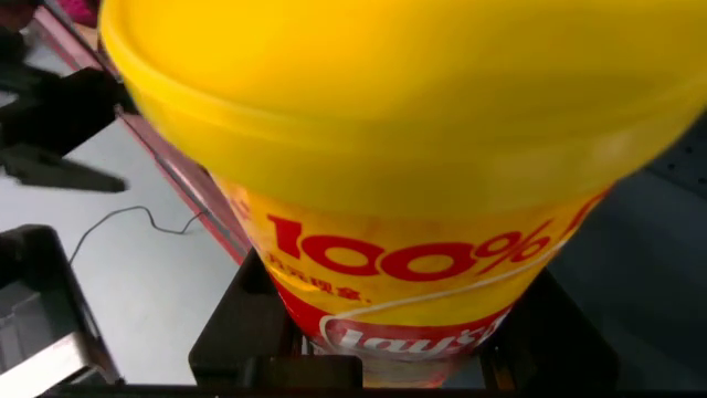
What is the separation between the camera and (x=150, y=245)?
1497mm

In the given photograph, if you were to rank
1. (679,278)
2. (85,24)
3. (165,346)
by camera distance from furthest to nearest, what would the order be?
(165,346), (85,24), (679,278)

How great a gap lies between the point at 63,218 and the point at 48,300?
1475 mm

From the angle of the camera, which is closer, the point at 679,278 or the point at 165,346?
the point at 679,278

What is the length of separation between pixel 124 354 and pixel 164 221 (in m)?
0.522

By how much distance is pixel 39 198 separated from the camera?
5.496 feet

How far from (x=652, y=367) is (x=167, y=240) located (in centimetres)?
157.9

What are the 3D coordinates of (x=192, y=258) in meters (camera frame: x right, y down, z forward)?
(-0.628, 0.228, 1.434)

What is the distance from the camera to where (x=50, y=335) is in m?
0.435

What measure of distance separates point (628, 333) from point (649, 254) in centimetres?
7.3

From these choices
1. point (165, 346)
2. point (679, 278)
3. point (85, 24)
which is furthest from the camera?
point (165, 346)

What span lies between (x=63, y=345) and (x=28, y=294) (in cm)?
9.9

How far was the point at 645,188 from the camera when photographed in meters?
0.330

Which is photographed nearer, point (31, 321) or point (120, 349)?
point (31, 321)

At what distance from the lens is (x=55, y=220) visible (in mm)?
1610

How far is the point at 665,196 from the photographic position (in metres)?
0.324

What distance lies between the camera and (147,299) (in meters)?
1.381

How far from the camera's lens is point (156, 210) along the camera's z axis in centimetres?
157.6

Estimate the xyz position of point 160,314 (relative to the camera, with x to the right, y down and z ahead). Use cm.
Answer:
(-71.0, 42.4, 134.6)

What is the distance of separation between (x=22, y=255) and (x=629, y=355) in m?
0.686

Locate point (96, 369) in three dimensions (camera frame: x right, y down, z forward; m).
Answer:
(-0.297, 0.197, 0.421)

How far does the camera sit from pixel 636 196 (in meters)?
0.327

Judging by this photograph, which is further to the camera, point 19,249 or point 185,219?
point 185,219
